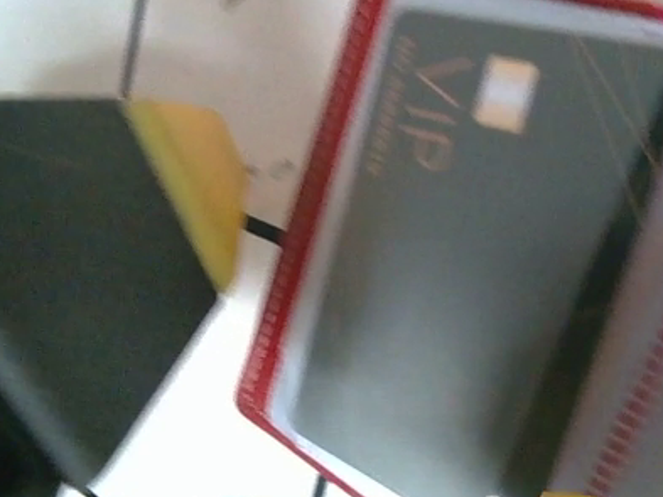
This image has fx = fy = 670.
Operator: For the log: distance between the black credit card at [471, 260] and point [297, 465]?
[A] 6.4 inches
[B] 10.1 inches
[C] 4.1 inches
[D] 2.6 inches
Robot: D
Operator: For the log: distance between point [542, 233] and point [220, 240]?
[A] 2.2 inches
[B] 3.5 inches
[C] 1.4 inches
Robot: A
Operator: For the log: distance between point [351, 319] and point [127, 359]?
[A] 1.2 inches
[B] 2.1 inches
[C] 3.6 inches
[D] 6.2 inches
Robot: B
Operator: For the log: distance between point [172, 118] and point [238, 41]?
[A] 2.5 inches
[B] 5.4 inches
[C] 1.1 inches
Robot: A
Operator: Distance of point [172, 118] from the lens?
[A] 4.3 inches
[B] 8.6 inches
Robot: A
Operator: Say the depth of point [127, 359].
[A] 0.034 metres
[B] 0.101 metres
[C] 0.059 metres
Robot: B
